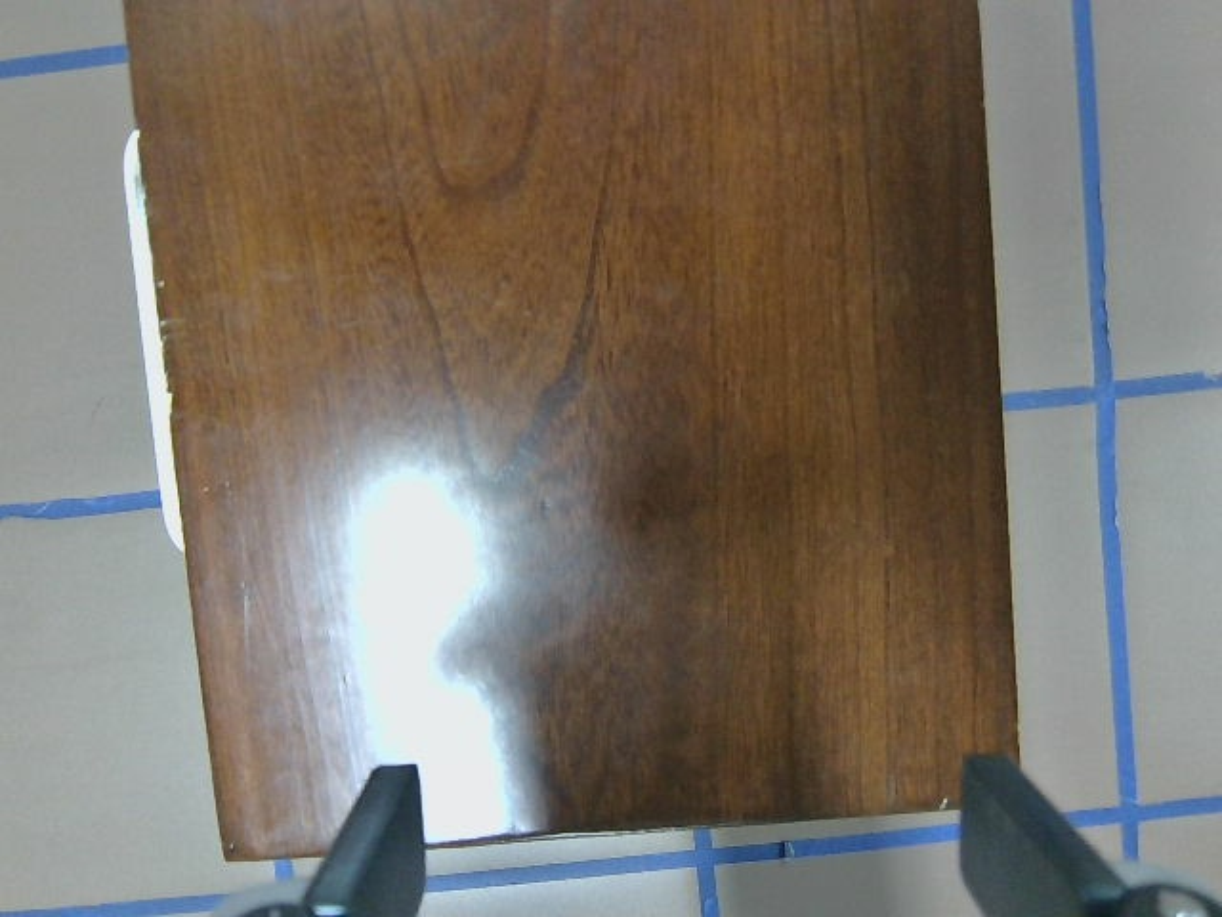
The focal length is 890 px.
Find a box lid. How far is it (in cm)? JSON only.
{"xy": [571, 419], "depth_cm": 27.8}
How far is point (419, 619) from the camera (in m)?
0.283
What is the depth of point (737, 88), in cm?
27.0
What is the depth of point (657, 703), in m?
0.284
